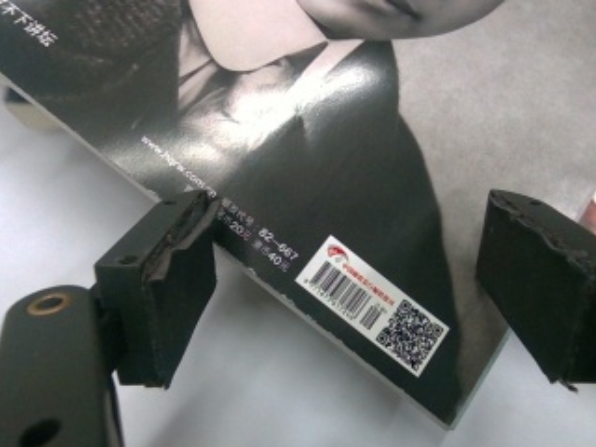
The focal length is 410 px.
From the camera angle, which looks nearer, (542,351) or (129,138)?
(542,351)

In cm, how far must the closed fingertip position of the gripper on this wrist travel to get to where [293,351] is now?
4.0

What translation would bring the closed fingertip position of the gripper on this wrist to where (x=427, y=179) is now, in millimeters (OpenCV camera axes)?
(17, -13, -10)

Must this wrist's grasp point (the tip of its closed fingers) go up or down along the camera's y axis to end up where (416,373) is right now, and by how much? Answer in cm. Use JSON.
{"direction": "down", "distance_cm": 3.2}

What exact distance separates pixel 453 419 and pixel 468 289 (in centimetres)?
3.2

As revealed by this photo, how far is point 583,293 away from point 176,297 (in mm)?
69

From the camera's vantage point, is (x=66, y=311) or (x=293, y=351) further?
(x=293, y=351)

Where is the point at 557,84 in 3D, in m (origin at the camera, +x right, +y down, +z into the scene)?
(0.076, -0.041, 0.113)

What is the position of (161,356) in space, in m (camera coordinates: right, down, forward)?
(-0.023, 0.023, 0.070)

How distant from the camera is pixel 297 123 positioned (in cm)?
10.4

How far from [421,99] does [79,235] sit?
0.109 meters

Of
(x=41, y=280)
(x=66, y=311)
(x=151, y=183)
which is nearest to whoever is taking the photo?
(x=66, y=311)

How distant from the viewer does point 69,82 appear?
10.6 cm

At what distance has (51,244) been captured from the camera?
0.125 m

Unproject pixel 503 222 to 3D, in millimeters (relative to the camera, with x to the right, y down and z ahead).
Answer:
(43, 0, 83)

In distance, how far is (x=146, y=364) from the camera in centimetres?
7.0

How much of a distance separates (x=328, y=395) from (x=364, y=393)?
0.010m

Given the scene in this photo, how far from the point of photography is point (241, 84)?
0.107m

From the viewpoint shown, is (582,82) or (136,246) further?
(582,82)

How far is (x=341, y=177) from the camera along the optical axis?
100 mm

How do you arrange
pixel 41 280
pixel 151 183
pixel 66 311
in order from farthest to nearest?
pixel 41 280, pixel 151 183, pixel 66 311

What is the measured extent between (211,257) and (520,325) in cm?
6.7

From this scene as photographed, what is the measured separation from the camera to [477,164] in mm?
103

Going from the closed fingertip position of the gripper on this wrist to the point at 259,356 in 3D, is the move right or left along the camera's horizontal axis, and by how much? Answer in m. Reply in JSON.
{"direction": "left", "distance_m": 0.027}

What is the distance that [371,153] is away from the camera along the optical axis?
102 millimetres

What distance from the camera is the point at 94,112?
0.340 ft

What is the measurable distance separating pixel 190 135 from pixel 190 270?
0.039m
